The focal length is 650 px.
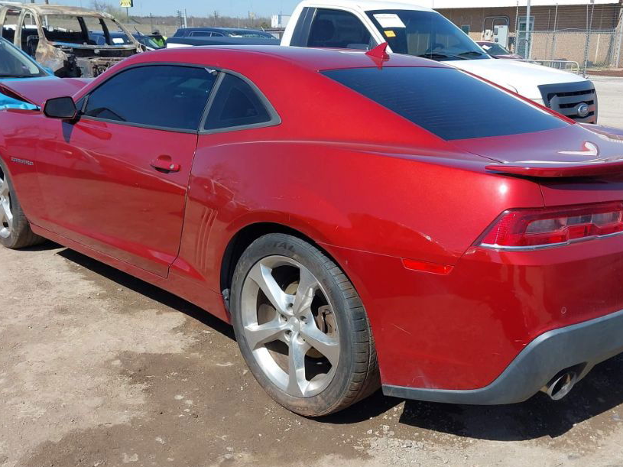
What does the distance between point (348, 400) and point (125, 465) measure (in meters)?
0.92

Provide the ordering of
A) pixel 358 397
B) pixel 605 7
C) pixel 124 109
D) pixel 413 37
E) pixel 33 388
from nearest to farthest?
pixel 358 397, pixel 33 388, pixel 124 109, pixel 413 37, pixel 605 7

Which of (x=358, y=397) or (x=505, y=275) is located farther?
(x=358, y=397)

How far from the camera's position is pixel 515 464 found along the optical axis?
2607mm

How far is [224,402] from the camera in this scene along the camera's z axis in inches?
121

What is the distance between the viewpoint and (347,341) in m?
2.58

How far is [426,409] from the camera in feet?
9.84

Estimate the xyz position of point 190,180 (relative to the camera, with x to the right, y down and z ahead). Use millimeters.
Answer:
(-583, -255, 3203)

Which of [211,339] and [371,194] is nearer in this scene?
[371,194]

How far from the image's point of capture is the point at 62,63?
11074 mm

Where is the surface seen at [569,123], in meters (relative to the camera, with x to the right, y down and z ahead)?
(1.34, -0.57, 3.36)

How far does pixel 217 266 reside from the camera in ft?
10.4

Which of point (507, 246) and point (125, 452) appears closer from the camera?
point (507, 246)

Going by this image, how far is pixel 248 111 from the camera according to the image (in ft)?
10.3

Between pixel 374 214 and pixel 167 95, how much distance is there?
1713 millimetres

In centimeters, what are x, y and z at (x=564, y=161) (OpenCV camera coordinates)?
(95, -27, 241)

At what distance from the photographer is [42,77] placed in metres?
7.94

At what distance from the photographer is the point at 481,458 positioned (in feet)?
8.69

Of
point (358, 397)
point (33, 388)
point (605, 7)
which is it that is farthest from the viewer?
point (605, 7)

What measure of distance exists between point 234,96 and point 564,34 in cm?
3560

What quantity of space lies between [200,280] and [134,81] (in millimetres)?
1365

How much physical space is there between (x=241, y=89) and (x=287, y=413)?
156 cm

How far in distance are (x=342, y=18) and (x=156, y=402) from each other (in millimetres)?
5883
